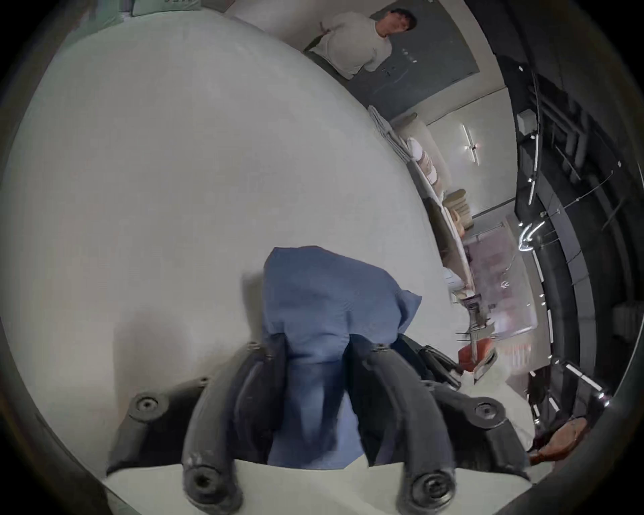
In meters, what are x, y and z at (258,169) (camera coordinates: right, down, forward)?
(-0.060, -0.081, 0.160)

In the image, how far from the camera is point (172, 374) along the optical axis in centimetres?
6.8

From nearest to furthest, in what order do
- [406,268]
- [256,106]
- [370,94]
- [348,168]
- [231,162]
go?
[231,162], [256,106], [348,168], [406,268], [370,94]

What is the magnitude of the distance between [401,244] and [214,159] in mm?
355

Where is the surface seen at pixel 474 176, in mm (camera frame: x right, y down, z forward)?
(3325, -1758, 3063)

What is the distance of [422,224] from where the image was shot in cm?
63.3

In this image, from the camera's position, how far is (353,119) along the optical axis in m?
0.518

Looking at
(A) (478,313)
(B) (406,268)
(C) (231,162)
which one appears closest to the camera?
(C) (231,162)

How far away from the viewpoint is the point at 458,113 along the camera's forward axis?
1.913 m

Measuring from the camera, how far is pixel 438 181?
273.9cm

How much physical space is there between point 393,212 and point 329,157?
8.15 inches

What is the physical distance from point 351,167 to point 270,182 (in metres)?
0.203

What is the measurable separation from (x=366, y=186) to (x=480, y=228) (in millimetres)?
6840

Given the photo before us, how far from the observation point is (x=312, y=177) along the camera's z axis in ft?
0.712

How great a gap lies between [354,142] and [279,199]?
0.339 m

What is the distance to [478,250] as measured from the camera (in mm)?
5725

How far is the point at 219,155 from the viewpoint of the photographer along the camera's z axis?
0.132 metres

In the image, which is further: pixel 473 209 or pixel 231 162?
pixel 473 209

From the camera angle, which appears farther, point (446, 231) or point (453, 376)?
point (446, 231)

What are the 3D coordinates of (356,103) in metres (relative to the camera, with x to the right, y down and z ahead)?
(0.174, -0.786, 0.761)

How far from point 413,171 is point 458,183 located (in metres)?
2.423

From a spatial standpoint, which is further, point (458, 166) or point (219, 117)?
point (458, 166)

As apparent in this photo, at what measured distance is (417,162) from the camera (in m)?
2.312
